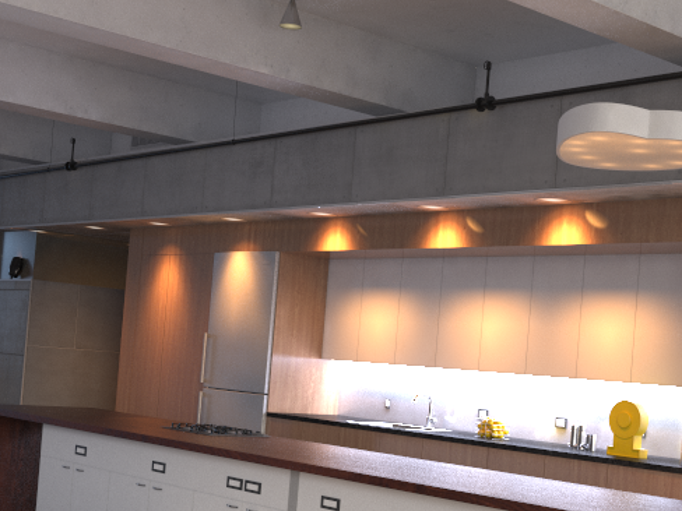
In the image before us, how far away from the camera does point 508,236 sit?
876 centimetres

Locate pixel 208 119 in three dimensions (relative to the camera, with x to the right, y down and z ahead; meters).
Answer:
(-1.24, -1.27, 11.82)

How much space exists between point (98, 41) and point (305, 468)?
3.26 metres

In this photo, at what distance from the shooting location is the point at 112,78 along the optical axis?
36.7 ft

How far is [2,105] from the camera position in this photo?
35.2 ft

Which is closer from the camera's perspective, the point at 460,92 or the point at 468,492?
the point at 468,492

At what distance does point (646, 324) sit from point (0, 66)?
572 centimetres

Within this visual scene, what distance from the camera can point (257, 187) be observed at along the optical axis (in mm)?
10307

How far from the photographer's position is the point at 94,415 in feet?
31.6

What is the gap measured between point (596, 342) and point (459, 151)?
1.68 m

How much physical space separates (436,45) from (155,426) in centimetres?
353

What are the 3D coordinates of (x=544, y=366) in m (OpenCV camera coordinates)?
(1.50, 0.82, 9.06)

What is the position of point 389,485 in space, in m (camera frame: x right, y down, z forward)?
(0.24, 1.15, 6.13)

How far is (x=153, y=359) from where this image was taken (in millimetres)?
12172

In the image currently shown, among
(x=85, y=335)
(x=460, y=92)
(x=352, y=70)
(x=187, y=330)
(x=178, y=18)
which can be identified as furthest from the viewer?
(x=85, y=335)

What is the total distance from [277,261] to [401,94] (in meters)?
2.09

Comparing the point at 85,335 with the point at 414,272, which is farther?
the point at 85,335

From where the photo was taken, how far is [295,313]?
10.9m

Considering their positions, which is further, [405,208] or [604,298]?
[405,208]

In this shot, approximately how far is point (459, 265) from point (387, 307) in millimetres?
887

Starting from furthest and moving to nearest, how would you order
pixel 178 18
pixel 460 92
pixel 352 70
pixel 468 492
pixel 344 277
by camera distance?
pixel 344 277 > pixel 460 92 > pixel 352 70 > pixel 178 18 > pixel 468 492

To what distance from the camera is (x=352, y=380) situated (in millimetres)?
11052

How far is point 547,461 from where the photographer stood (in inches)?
324
